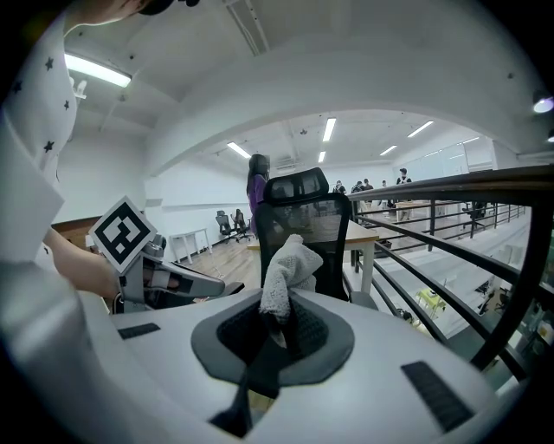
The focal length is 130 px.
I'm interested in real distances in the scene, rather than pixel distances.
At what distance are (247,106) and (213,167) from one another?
3.49 m

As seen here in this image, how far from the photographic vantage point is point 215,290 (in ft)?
0.58

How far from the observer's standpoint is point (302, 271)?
118mm

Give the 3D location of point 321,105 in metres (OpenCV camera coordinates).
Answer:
(0.521, -1.441, 1.209)

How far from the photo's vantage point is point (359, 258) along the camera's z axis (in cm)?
137.0

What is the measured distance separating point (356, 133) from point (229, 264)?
211.05 inches

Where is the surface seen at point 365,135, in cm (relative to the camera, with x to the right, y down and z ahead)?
(302.5, -307.8, 350.5)

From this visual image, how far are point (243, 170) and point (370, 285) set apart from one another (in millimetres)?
6380

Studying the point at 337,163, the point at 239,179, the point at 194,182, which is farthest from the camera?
the point at 239,179

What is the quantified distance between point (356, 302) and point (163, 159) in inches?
123.72

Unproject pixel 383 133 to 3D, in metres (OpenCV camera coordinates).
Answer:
(3.592, -3.139, 3.207)

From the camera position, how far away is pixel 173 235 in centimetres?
263.5

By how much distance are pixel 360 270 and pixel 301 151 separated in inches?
195.25

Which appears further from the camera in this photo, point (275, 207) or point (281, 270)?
point (275, 207)

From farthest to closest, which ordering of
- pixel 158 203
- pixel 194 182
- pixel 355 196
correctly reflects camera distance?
1. pixel 194 182
2. pixel 158 203
3. pixel 355 196

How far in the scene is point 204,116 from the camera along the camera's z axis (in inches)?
57.69

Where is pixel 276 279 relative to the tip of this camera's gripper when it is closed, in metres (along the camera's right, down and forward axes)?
(0.005, -0.009, -0.007)

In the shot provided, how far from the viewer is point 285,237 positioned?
2.220ft

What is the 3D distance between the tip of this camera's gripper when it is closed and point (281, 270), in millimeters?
17

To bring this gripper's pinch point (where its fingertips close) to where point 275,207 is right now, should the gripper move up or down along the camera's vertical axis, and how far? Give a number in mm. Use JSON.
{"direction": "up", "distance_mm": 145}

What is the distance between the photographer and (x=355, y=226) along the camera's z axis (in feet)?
3.01

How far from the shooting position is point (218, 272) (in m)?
2.14

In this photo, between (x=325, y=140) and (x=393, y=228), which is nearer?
(x=393, y=228)

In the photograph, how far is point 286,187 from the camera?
69.0cm

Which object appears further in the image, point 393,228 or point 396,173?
point 396,173

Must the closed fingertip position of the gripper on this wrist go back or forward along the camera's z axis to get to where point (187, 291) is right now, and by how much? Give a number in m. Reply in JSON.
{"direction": "forward", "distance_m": 0.044}

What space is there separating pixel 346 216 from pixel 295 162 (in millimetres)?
5244
